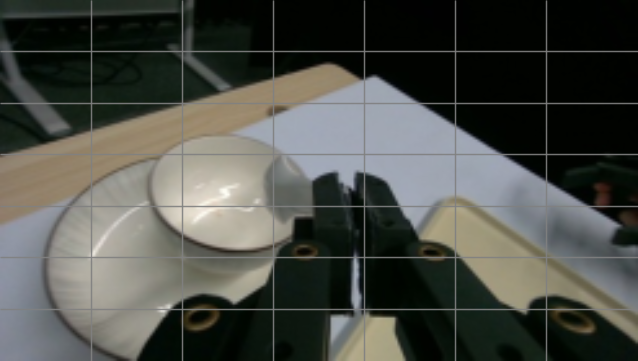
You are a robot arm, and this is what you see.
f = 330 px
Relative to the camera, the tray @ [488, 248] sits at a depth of 382 millimetres.
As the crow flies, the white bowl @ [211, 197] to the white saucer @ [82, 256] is 99 millimetres.
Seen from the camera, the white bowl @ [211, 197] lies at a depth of 281 millimetres.
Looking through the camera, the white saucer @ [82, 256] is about 225 millimetres away.
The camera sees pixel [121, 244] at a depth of 247 millimetres.
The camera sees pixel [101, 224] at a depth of 247 millimetres.
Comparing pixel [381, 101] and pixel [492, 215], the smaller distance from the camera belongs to pixel [492, 215].
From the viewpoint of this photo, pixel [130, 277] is 233 millimetres away.
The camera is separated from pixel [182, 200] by 257 millimetres.
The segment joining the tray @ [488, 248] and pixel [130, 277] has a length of 366 millimetres.
